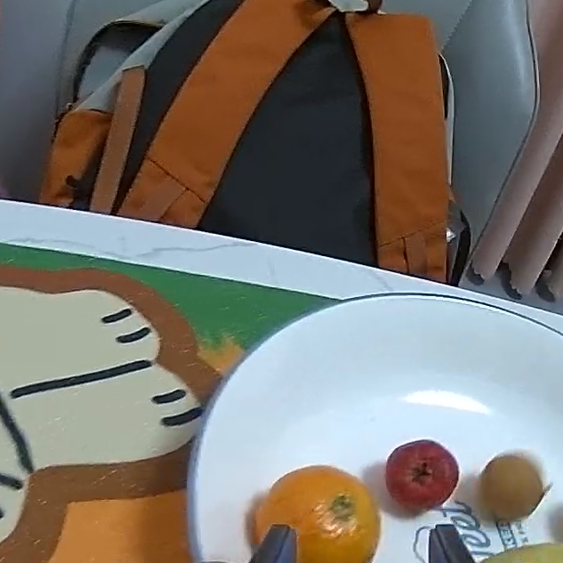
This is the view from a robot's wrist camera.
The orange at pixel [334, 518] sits 20 centimetres from the camera.
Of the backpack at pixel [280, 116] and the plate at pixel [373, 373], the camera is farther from the backpack.
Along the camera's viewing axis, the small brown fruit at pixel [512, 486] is 24 centimetres out.
